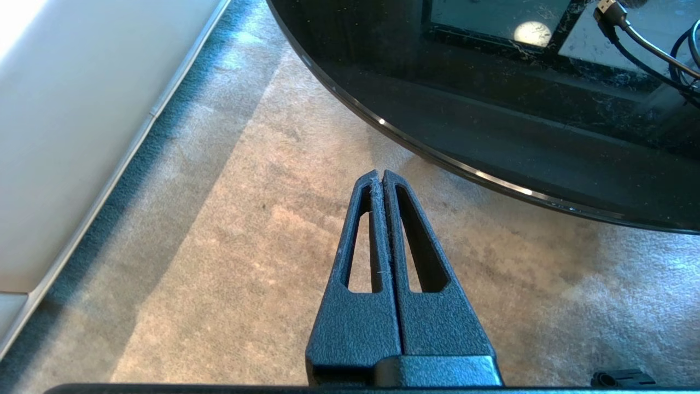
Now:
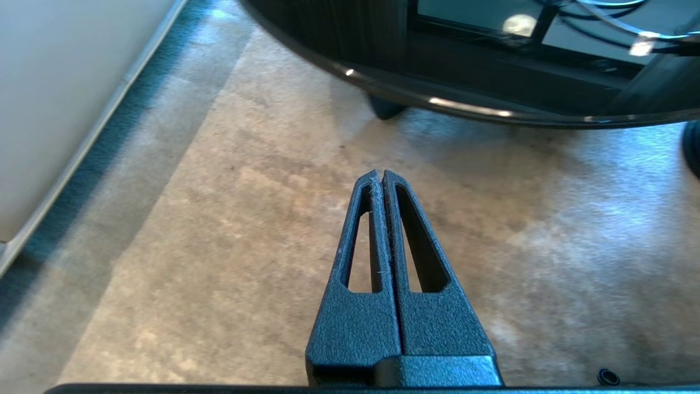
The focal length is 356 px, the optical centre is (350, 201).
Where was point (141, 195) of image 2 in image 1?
[166, 234]
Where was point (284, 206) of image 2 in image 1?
[321, 250]
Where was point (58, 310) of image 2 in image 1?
[79, 357]
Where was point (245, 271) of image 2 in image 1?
[281, 321]
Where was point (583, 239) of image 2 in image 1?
[645, 295]
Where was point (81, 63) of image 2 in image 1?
[108, 101]
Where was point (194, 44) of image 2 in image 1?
[219, 69]
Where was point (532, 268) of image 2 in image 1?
[590, 326]
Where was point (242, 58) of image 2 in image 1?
[271, 85]
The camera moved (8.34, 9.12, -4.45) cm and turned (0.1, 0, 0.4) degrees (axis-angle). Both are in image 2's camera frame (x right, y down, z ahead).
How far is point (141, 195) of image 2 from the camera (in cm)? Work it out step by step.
Match in image 1: (166, 234)
Lens distortion: small
Without the rotation = (166, 234) rotated by (-0.1, 0, -0.4) degrees = (166, 236)
Shift in y = 236 - 195 = 41 px
Pixels from centre = 236 - 201 = 35 px
Depth = (focal length * move down - pixels from centre * move ahead) / shift = (356 * 9.12 - 35 * (-4.45)) / 41 = (3246.72 - (-155.75)) / 41 = 3402.47 / 41 = 83.0 cm
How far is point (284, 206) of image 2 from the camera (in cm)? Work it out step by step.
Match in image 1: (321, 250)
Lens distortion: small
Without the rotation = (321, 250) rotated by (-0.1, 0, -0.4) degrees = (321, 251)
Shift in y = 251 - 206 = 45 px
Pixels from centre = 251 - 201 = 50 px
Depth = (focal length * move down - pixels from centre * move ahead) / shift = (356 * 9.12 - 50 * (-4.45)) / 45 = (3246.72 - (-222.5)) / 45 = 3469.22 / 45 = 77.1 cm
